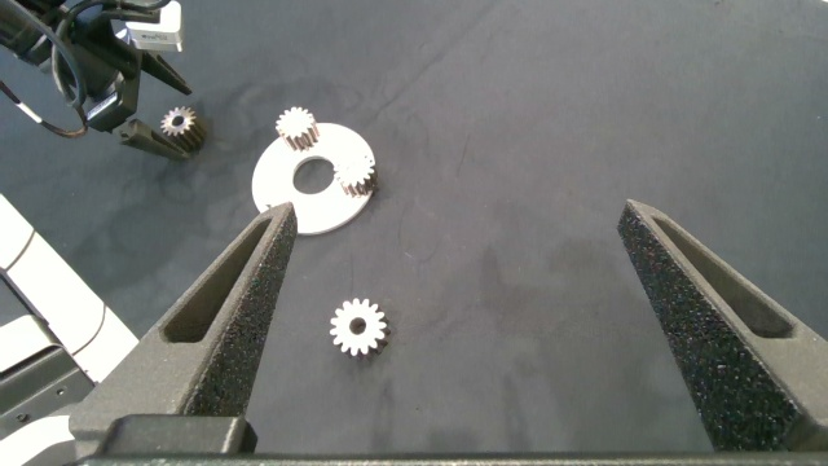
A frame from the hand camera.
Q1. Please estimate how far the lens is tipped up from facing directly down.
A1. 23°

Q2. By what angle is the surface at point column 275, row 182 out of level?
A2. 2°

